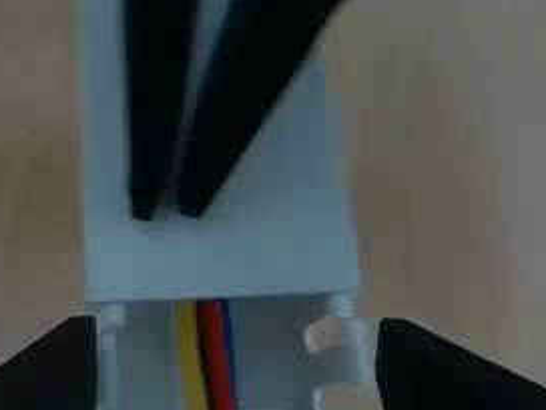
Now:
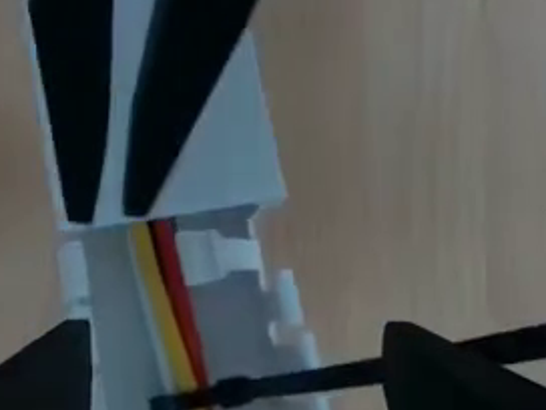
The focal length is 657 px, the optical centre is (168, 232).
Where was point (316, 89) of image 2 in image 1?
[455, 278]
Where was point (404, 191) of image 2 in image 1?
out of view
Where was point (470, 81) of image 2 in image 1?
out of view
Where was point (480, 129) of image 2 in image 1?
out of view
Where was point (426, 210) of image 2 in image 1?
out of view
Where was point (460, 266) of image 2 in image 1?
out of view
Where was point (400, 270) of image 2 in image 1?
out of view
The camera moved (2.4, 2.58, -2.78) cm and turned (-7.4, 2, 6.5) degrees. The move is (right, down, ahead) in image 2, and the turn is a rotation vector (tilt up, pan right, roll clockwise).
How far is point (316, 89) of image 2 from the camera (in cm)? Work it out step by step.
Match in image 1: (455, 278)
Lens distortion: small
Corrected for the turn = (455, 278) rotated by (7.4, -2, -6.5) degrees = (427, 162)
Disparity in x = 427 - 316 = 111 px
Pixels from centre = 427 - 168 = 259 px
Depth = (focal length * move right - pixels from centre * move ahead) / disparity = (657 * 2.4 - 259 * (-2.78)) / 111 = (1576.8 - (-720.02)) / 111 = 2296.82 / 111 = 20.7 cm
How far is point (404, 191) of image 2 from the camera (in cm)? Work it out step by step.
Match in image 1: out of view, so can't triangulate
Depth ~ 19.9 cm
